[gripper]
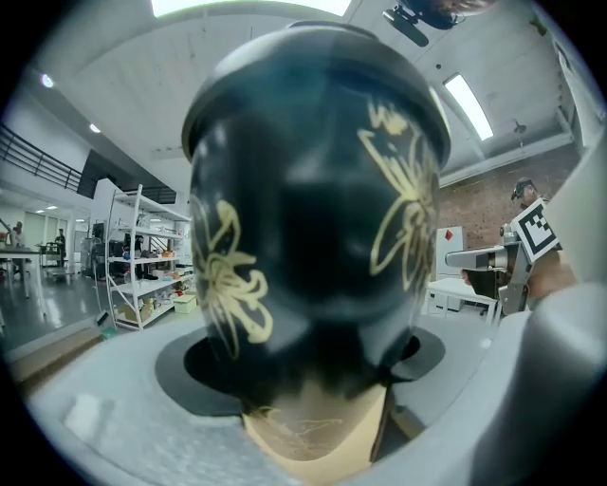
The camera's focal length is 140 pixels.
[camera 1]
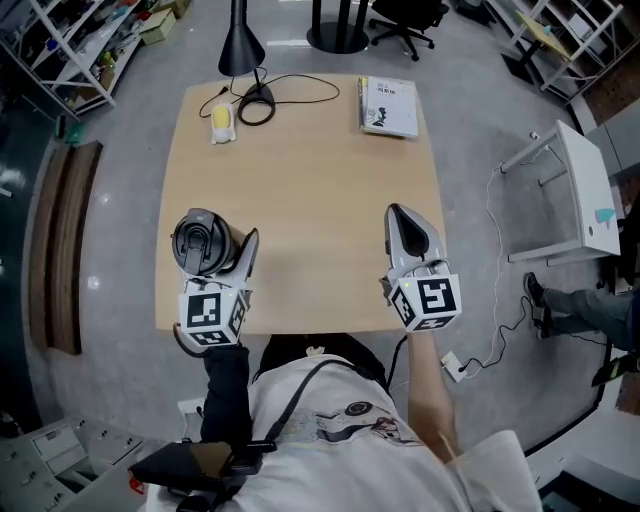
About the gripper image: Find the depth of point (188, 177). 2.55 m
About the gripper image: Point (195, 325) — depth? 1.67 m
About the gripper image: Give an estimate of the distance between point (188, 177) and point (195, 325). 3.00 m
